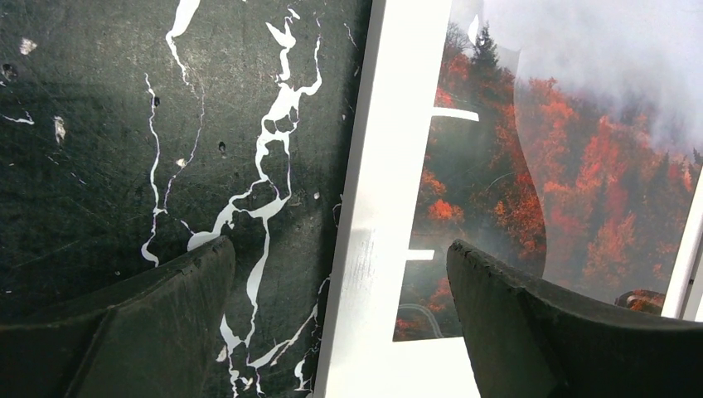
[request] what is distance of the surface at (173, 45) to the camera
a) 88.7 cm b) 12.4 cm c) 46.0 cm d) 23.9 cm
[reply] b) 12.4 cm
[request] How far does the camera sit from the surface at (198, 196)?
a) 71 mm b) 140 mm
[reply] b) 140 mm
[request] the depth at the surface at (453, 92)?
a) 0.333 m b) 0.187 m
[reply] b) 0.187 m
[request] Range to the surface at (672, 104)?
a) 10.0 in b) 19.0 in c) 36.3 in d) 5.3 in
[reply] a) 10.0 in
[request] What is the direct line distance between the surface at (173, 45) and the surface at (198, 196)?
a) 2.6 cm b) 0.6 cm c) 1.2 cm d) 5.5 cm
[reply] d) 5.5 cm
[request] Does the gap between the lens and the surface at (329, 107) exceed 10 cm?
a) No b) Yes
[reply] b) Yes
